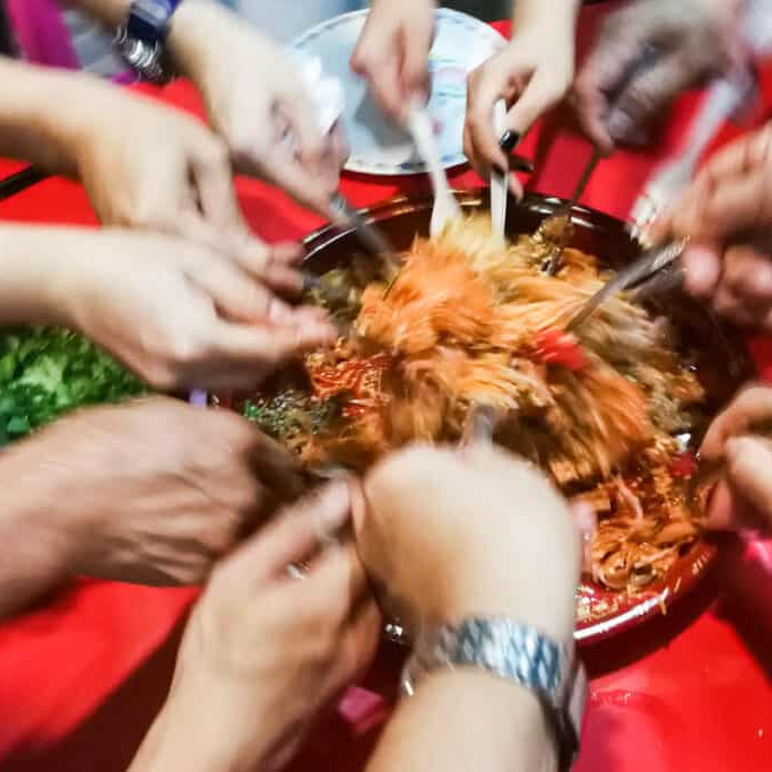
the yusheng salad at x=508, y=367 distance from viewpoint:
80.4 centimetres
closer one (the bowl of chopped green vegetable at x=33, y=380, the white ceramic plate at x=447, y=89):
the bowl of chopped green vegetable
the spoon at x=433, y=170 depth (from camera):
88.2 centimetres
